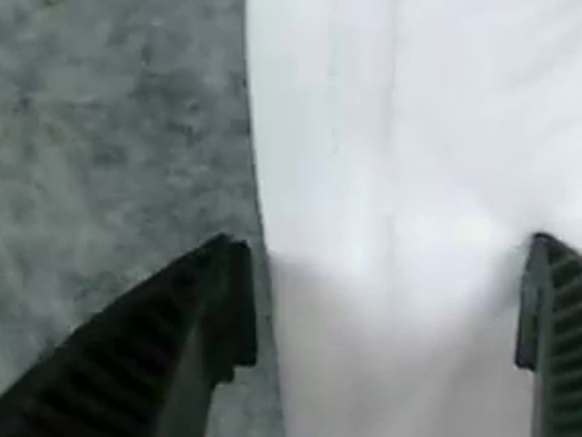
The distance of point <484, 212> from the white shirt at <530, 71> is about twenty millimetres.
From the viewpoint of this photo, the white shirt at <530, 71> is one hundred six millimetres away.
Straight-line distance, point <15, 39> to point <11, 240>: thirty-two millimetres.
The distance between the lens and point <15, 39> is one hundred twelve millimetres.
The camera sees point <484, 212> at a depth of one hundred seventeen millimetres.
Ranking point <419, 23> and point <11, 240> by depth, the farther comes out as point <11, 240>.
